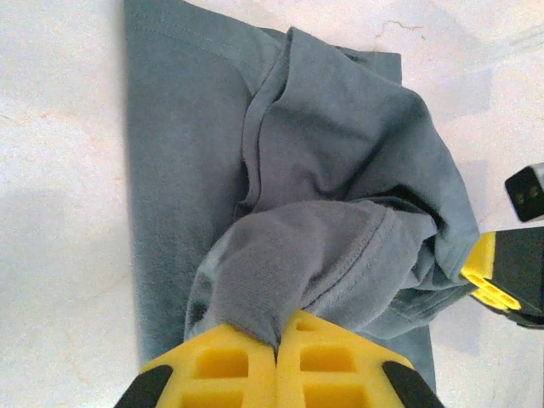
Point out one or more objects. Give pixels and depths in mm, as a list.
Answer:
- plain slate-grey soft cloth t-shirt [340, 162]: 240 mm
- white table [59, 213]: 156 mm

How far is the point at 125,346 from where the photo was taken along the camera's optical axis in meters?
0.172

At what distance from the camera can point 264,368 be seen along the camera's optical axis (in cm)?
6.3

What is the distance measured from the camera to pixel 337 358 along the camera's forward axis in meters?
0.072

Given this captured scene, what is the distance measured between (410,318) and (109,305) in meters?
0.214

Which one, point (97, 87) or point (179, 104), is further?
point (179, 104)

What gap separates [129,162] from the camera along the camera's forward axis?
0.174m

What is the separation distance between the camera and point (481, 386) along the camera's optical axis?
1.351 ft

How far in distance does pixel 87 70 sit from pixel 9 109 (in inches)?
1.53

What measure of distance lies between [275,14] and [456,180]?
0.169 meters

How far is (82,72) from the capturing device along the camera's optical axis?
0.163m

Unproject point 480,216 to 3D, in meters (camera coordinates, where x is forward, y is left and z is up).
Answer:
(0.413, -0.259, -0.016)

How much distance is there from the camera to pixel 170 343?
0.182m

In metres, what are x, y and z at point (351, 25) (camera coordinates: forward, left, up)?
(0.277, -0.066, 0.149)

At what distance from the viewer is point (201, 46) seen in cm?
19.6

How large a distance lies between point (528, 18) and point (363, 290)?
0.626 metres

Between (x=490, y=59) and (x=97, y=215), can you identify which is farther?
(x=490, y=59)

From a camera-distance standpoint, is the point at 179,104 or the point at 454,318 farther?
the point at 454,318
